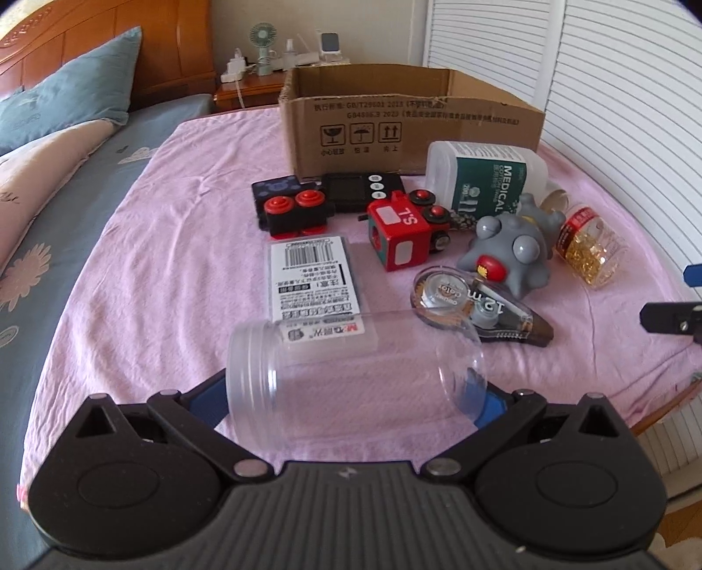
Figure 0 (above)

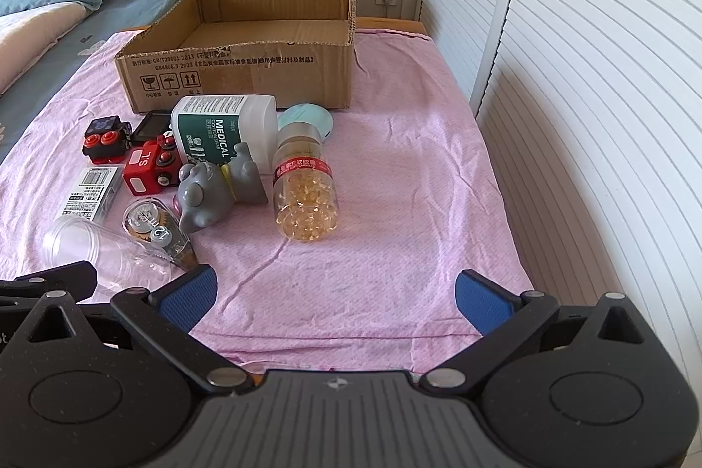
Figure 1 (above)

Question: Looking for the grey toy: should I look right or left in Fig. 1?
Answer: Left.

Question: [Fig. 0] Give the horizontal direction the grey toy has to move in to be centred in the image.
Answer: Left.

